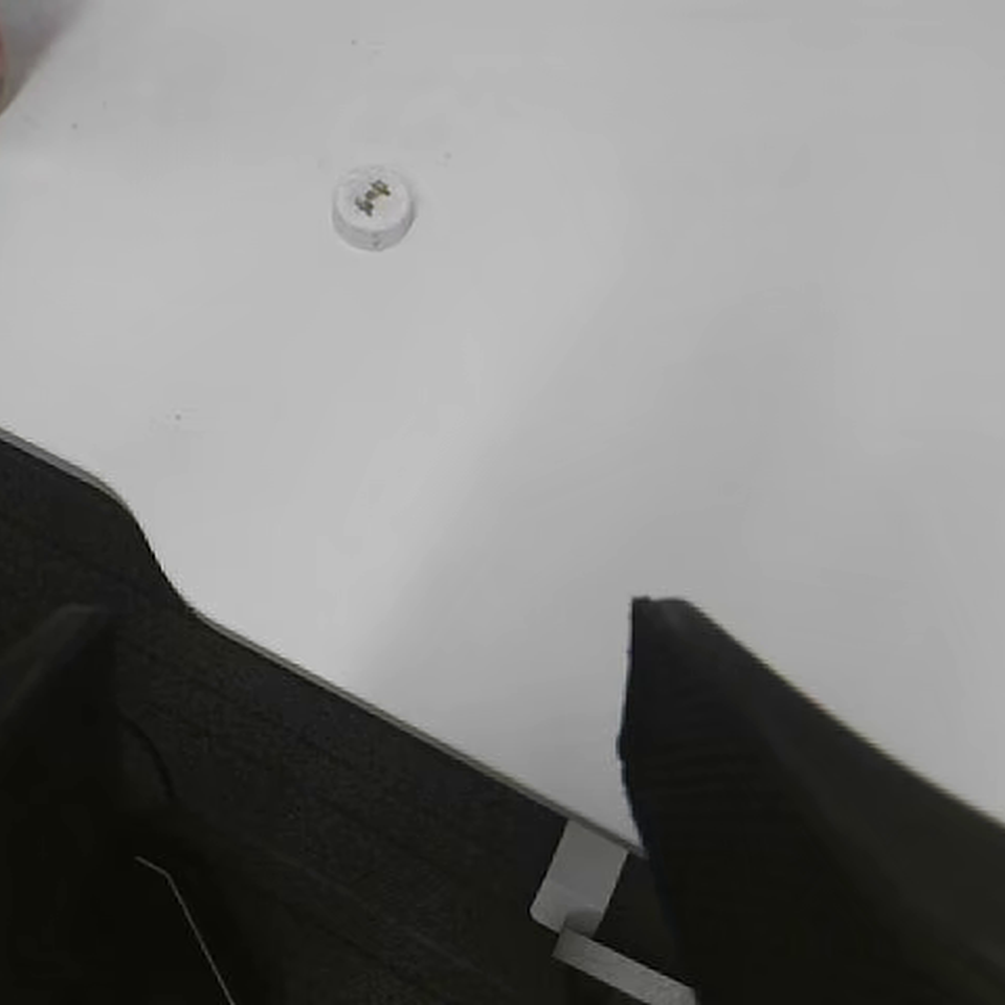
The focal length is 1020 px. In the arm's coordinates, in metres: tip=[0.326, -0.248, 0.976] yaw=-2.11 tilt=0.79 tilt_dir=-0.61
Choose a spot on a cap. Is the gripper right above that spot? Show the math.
Cap: pixel (373, 206)
Going straight down, the gripper lands at: (301, 839)
Gap right in the image ≈ 0.018 m
Gap up in the image ≈ 0.206 m
Image right, in the arm's axes = (cos(yaw), sin(yaw)) = (cos(-2.11), sin(-2.11)) = (-0.513, -0.858)
Image up, in the arm's axes = (-sin(yaw), cos(yaw)) = (0.858, -0.513)
Move = gap right × image right + gap up × image up = 0.018 × (-0.513, -0.858) + 0.206 × (0.858, -0.513) = (0.168, -0.121) m
Target = tip + move = (0.326, -0.248) + (0.168, -0.121) = (0.494, -0.369) m
Distance to move = √(0.168² + (-0.121)²) = 0.207 m
Lined up (within 0.02 m)? 0.207 ≥ 0.02, so no
